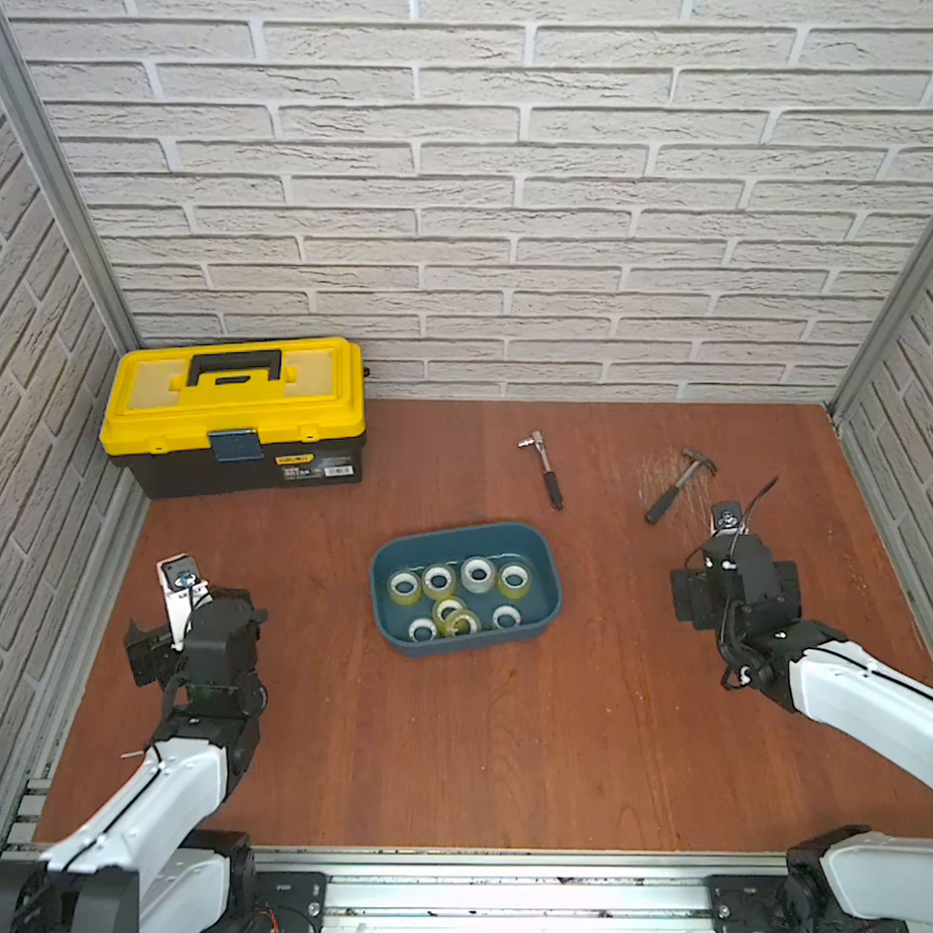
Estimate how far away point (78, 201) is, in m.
0.97
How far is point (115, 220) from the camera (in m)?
1.01
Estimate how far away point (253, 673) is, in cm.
70.0
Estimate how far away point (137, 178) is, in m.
0.96
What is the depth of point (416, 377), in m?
1.23
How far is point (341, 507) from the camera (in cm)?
109.5
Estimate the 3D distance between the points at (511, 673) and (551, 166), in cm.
66.6
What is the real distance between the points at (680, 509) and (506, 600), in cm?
31.6
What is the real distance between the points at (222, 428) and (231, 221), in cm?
29.5
